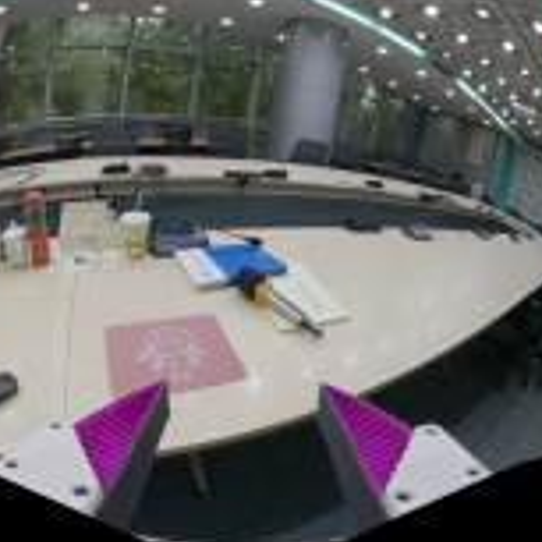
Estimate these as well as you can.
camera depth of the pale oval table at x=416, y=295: 3 ft.
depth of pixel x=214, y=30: 14 ft.
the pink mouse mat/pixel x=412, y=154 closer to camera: The pink mouse mat.
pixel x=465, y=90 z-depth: 16 ft.
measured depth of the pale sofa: Pale sofa not found.
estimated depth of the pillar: 13 ft.
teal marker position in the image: No teal marker in view.
